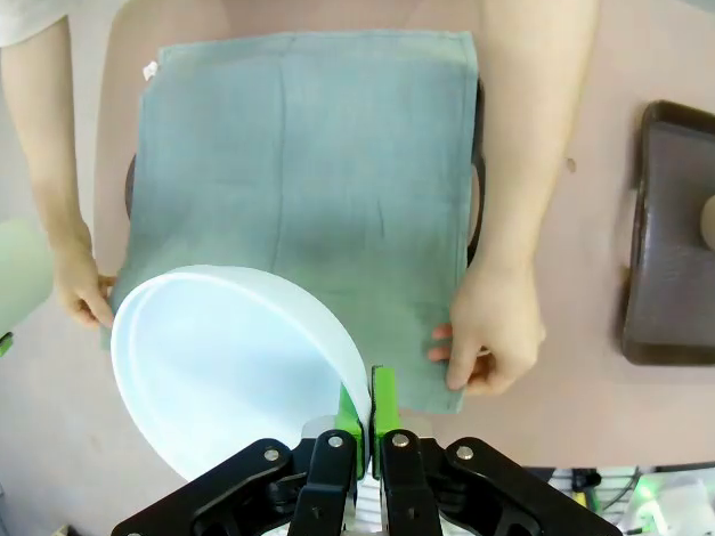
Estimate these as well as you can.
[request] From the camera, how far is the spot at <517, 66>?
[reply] Estimated at 0.237 m.
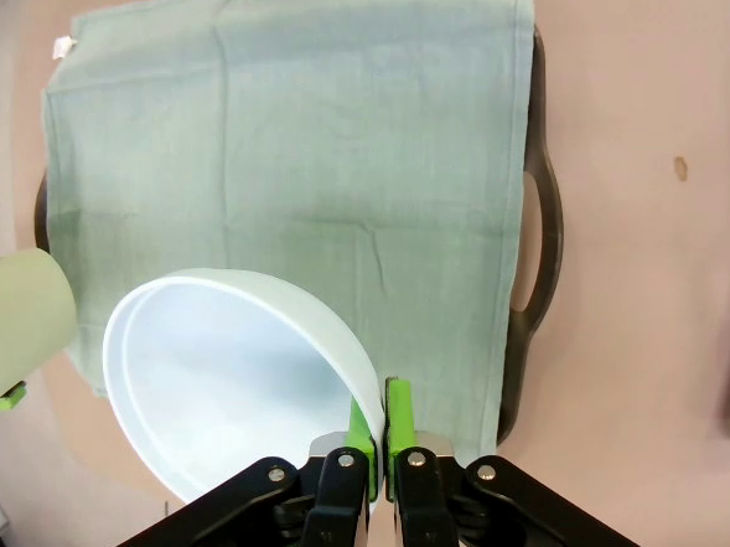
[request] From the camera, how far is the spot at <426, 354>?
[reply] Estimated at 0.297 m.
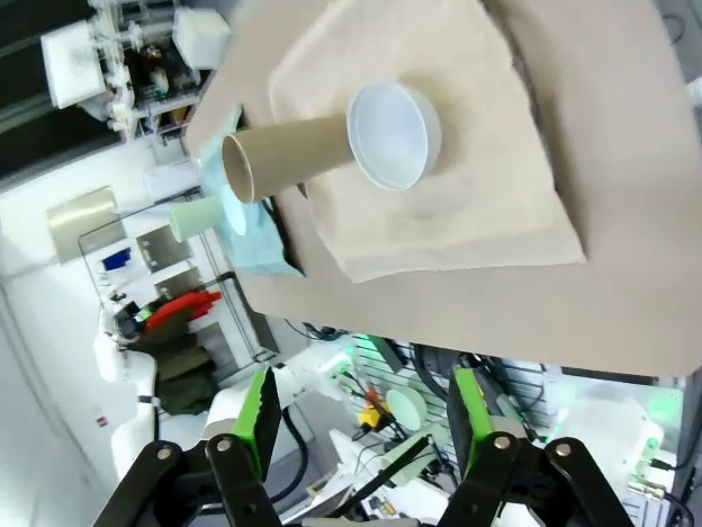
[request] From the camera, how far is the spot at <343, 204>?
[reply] Estimated at 0.585 m.
